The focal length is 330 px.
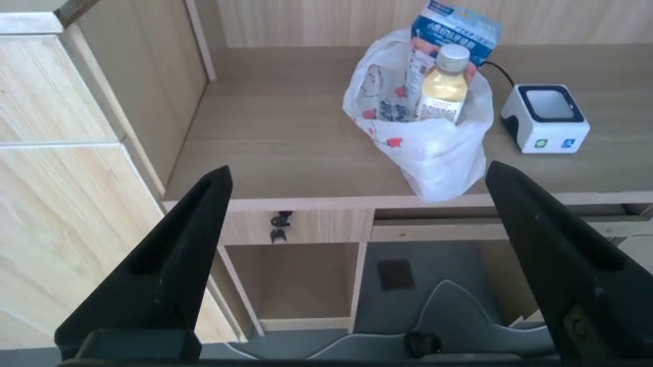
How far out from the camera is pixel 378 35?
76.3 centimetres

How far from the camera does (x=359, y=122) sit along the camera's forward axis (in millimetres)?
524

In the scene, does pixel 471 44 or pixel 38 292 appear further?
pixel 38 292

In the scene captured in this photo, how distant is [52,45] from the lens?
31.8 centimetres

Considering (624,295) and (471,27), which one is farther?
(471,27)

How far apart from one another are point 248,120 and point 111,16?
0.263m

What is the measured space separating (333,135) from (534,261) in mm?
502

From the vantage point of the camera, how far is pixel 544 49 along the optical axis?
0.792m

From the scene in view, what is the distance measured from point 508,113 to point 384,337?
0.722m

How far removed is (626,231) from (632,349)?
757 mm

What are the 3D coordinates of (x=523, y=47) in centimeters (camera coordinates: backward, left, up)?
(-79.6, -47.6, 34.9)

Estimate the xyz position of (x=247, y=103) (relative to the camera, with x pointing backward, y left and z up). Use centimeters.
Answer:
(-63.7, 14.8, 17.0)

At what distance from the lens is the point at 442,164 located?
458 millimetres

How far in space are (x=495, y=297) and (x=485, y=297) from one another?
0.115 ft

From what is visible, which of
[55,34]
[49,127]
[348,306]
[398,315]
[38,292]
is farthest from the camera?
[398,315]

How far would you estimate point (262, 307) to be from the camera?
950 mm

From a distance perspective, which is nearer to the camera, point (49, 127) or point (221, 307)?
point (49, 127)

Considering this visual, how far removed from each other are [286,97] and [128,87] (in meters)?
0.300

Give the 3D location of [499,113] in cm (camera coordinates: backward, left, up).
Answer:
(-63.3, -33.1, 15.0)

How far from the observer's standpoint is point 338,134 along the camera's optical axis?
1.925 ft

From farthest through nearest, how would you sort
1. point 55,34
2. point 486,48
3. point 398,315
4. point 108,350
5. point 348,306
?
point 398,315
point 348,306
point 486,48
point 55,34
point 108,350

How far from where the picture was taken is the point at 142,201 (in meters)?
0.484

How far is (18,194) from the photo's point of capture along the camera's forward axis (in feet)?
1.509
